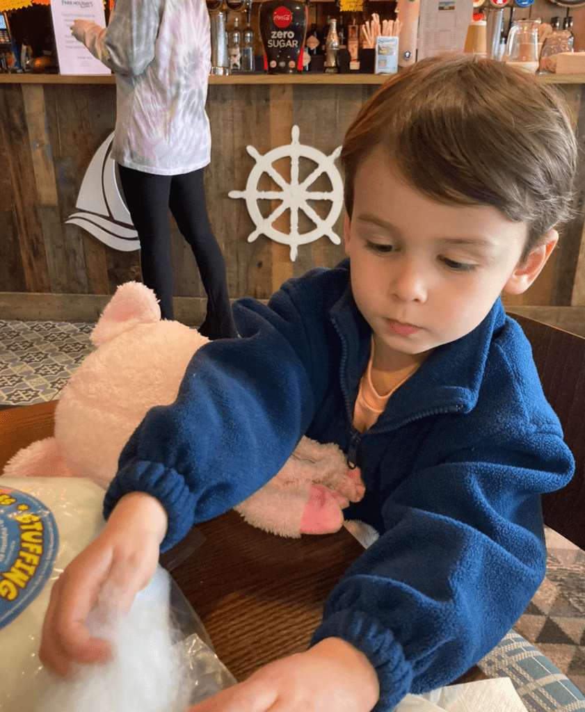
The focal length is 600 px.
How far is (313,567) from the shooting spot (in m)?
0.55

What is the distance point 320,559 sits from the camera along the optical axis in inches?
22.2

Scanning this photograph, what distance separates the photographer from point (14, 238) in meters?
2.61

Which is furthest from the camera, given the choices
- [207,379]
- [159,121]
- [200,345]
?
[159,121]

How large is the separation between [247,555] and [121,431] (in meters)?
0.19

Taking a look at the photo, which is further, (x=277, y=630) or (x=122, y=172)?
(x=122, y=172)

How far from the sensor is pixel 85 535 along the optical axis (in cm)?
45

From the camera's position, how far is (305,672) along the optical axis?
0.38m

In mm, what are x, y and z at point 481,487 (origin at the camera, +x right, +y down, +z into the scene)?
(162, 113, 512)

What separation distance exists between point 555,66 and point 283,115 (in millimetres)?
1033

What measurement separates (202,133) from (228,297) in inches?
24.0

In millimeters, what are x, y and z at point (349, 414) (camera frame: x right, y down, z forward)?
(66, 68, 692)

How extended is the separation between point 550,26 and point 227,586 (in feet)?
10.6

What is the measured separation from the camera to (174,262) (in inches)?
101

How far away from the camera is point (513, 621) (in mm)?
487

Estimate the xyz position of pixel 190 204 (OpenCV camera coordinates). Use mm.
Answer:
(-365, -543, 2129)

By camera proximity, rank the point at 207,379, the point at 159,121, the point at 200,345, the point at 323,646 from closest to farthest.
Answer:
the point at 323,646
the point at 207,379
the point at 200,345
the point at 159,121

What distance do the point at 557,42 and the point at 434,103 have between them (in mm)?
2466

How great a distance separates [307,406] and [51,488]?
30cm

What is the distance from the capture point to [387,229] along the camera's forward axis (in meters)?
0.54

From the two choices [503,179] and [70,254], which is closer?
[503,179]

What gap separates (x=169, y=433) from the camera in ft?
1.70

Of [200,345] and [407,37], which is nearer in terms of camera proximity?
[200,345]
